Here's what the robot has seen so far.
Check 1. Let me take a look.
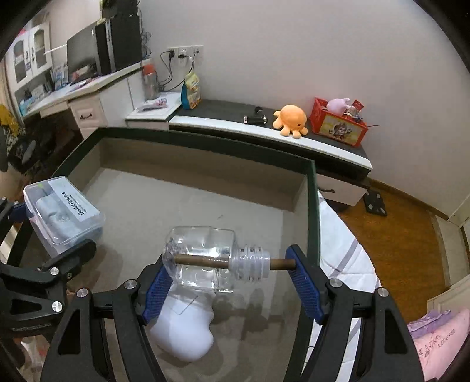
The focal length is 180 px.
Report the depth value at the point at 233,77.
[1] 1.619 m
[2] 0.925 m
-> [2] 0.925 m
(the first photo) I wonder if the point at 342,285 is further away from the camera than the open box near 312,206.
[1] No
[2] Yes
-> [1] No
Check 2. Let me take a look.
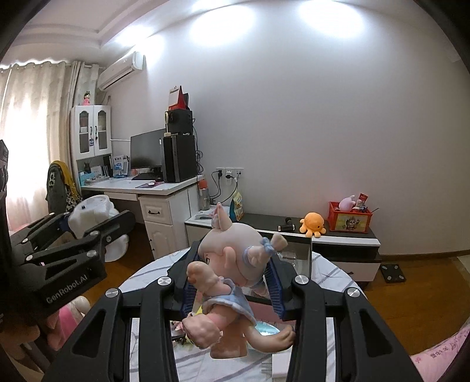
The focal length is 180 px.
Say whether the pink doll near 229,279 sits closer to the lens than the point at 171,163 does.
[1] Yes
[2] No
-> [1] Yes
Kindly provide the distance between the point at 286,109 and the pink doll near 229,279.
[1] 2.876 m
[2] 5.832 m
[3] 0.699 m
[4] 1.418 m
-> [4] 1.418 m
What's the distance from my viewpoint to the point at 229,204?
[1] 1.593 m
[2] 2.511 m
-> [1] 1.593 m
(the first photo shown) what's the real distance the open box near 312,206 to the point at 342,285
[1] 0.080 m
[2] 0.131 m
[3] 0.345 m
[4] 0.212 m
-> [1] 0.080 m
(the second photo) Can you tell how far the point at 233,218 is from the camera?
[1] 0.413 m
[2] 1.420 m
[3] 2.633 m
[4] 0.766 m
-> [2] 1.420 m
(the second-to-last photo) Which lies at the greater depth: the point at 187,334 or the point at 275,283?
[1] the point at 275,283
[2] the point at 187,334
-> [1] the point at 275,283
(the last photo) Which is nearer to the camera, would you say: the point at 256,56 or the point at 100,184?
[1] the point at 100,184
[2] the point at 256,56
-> [2] the point at 256,56
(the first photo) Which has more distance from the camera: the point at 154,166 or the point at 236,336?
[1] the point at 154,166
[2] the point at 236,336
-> [1] the point at 154,166
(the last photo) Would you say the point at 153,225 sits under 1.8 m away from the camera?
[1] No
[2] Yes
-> [2] Yes
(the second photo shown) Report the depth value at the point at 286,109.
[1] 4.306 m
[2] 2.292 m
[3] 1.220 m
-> [3] 1.220 m
